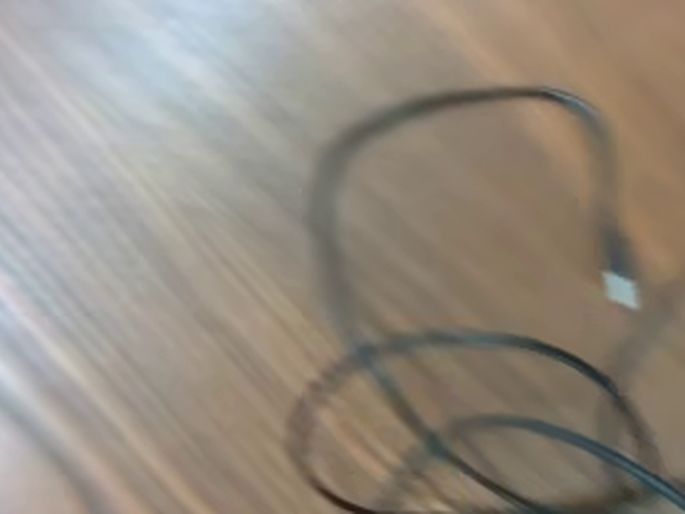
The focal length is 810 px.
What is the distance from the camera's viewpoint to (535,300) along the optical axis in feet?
1.111

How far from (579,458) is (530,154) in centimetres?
13.5

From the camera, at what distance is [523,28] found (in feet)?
1.104

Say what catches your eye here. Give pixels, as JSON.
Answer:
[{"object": "cables", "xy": [485, 436]}]

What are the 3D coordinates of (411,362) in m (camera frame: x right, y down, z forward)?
(0.030, 0.045, 0.339)

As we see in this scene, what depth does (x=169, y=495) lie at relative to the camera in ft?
1.121

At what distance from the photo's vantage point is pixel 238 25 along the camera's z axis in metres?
0.337

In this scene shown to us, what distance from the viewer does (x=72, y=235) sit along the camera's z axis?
1.112ft

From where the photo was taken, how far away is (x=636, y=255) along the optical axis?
1.108ft

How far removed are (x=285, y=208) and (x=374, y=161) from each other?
4.1cm

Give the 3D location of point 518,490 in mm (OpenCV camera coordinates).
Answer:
(77, 102, 340)

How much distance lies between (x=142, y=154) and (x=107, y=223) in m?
0.031

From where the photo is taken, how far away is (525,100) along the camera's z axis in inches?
13.27

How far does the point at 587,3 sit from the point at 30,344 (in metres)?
0.270

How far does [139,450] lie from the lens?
0.341 metres
